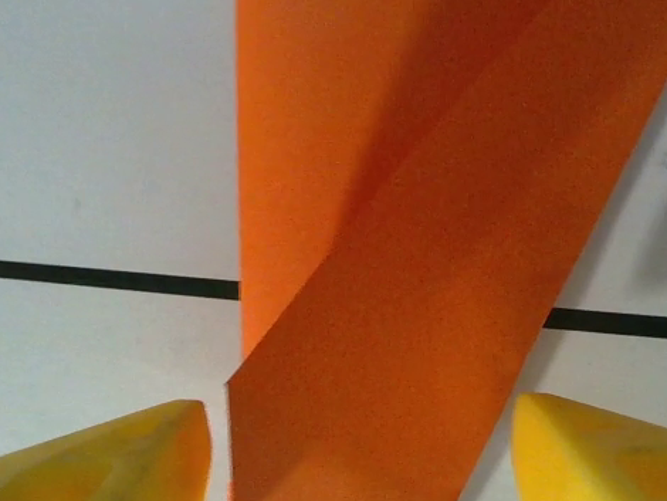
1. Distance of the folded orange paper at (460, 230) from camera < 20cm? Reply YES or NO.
YES.
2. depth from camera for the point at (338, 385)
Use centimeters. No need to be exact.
The depth is 10cm.
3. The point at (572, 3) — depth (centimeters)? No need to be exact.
That's 8cm.
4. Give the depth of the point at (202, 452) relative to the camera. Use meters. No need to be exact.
The depth is 0.09m.
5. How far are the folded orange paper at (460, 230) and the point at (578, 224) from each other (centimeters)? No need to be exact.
Roughly 2cm.
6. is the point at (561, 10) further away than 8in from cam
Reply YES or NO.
NO.
